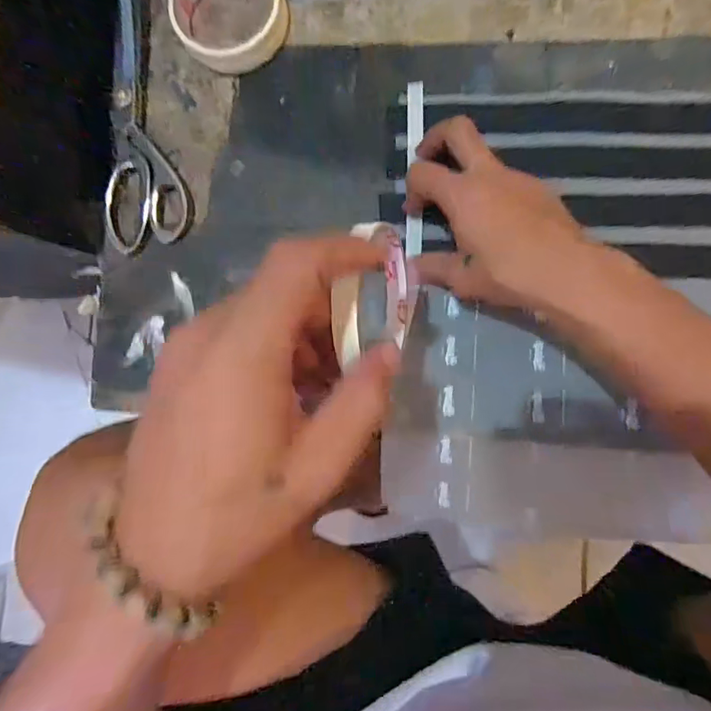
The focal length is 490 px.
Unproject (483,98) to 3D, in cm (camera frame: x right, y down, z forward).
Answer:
(10.0, -20.1, 36.5)

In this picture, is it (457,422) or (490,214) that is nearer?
(490,214)

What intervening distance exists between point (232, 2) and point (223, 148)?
126mm

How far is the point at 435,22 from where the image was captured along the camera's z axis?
372 mm

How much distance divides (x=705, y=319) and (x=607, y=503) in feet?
1.714

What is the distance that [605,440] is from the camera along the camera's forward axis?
1.085 feet

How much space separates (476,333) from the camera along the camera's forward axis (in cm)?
35.2

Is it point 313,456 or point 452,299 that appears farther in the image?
point 452,299

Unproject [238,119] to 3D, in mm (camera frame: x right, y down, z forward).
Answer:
(-95, -196, 400)

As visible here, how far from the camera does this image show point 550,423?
338mm

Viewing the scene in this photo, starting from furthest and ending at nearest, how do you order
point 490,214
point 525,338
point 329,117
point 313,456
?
point 329,117, point 525,338, point 490,214, point 313,456

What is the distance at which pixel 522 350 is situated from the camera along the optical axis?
1.134ft

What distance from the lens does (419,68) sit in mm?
372

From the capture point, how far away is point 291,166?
0.389 meters

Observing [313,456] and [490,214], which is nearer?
[313,456]

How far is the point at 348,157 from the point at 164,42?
18.8cm

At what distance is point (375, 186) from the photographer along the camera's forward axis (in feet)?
1.228

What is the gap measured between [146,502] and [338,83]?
1.121ft

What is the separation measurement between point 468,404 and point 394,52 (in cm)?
28.2

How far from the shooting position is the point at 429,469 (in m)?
0.364

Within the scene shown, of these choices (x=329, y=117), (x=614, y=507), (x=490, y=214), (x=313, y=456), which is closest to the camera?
(x=313, y=456)

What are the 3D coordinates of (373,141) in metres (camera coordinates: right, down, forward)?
(0.015, -0.170, 0.377)

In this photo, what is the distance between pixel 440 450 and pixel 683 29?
14.37 inches
